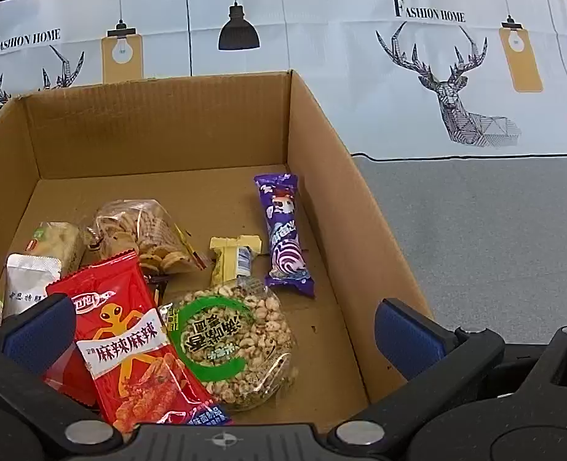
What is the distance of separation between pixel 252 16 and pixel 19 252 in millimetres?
436

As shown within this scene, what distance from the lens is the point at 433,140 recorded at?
1.883 feet

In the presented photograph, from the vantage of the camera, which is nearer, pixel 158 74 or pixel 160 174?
pixel 160 174

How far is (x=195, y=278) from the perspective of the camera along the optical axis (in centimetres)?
34.6

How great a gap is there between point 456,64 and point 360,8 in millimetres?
164

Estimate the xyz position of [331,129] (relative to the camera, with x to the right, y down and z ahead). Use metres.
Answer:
(0.035, -0.070, 0.319)

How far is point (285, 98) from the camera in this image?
0.428 metres

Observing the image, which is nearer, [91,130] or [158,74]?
[91,130]

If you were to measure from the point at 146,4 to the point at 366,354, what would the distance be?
21.39 inches

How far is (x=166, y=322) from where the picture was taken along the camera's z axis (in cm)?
26.3

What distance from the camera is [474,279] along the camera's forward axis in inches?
15.00

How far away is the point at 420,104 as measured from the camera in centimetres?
60.1

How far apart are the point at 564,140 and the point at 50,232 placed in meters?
0.669

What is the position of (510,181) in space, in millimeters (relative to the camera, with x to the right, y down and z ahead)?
(276, -54, 507)

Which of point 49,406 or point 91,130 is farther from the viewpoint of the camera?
point 91,130

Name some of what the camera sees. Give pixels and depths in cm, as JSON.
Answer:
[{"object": "purple bar", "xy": [281, 237], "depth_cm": 34.7}, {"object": "green label", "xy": [229, 346], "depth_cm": 25.8}, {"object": "cardboard box", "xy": [328, 148], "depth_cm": 32.5}, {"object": "red spicy-strip pack", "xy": [131, 350], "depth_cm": 24.8}, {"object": "sofa backrest", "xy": [230, 12], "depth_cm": 58.4}]

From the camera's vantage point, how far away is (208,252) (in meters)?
0.368

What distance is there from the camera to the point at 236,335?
10.39 inches
